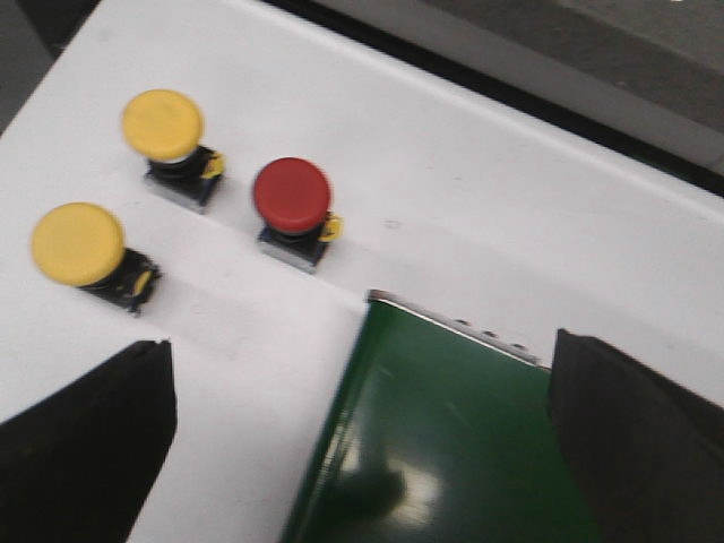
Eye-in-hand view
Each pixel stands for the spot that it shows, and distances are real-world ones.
> Any idea how far point [36, 162] is from point [499, 151]? Answer in a sentence.
The real-world distance between point [36, 162] and point [499, 151] is approximately 0.287 m.
> Find the depth of point [195, 259]. Answer in a sentence.
The distance from the camera to point [195, 259] is 0.322 m.
> How far off is point [601, 396] from whoever took this picture? Answer in a sentence.
The image puts point [601, 396] at a depth of 0.089 m.
> Depth comparison between point [181, 306] and point [517, 391]: which is farther? Answer in a sentence.
Comparing how far point [181, 306] and point [517, 391] are from the camera, the farther is point [181, 306].
